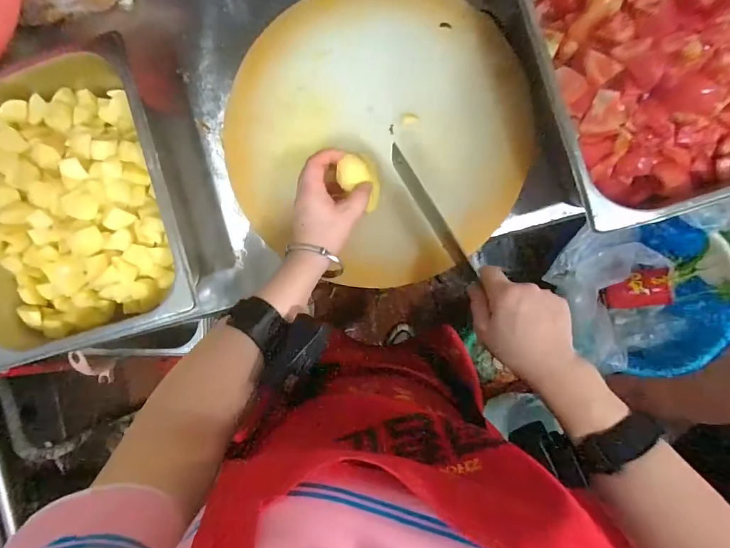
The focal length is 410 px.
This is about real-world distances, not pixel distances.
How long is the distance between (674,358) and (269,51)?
32.38 inches

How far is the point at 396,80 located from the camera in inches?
18.58

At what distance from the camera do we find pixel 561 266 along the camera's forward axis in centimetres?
78.8

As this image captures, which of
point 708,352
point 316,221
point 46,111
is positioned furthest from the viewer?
point 708,352

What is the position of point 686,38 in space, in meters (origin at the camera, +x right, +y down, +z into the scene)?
(0.282, -0.207, 0.384)

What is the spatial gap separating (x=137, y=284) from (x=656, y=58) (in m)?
0.572

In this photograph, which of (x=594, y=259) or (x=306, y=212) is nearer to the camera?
(x=306, y=212)

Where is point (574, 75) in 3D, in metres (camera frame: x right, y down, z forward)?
(0.195, -0.186, 0.401)

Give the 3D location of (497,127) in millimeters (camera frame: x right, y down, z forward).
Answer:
(143, -160, 459)

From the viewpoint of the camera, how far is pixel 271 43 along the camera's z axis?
45.4 cm

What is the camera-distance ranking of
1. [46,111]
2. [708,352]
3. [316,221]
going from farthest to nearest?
[708,352], [46,111], [316,221]

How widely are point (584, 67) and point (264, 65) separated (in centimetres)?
32.5

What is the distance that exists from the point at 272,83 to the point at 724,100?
0.440 meters

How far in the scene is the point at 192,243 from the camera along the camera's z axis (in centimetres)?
51.3

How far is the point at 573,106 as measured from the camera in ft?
1.351

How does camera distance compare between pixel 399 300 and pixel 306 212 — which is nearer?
pixel 306 212

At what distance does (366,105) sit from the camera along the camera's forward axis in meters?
0.474

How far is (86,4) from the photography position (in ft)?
1.545

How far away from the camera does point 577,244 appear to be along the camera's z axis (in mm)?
768

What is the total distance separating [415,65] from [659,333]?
2.213 ft

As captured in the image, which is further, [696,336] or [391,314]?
[696,336]

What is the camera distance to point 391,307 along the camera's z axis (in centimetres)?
46.4

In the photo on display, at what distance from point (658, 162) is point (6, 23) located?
0.681m
